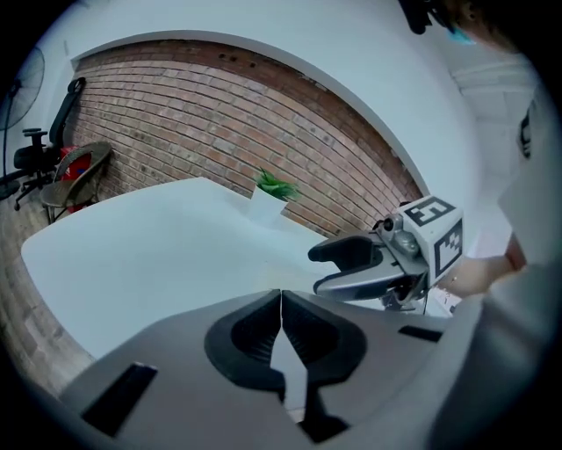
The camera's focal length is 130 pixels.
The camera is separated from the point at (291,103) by 53 cm.
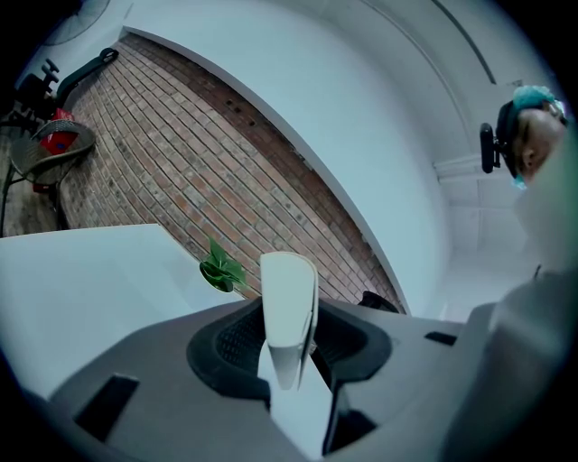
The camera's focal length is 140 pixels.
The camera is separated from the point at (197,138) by 52 cm.
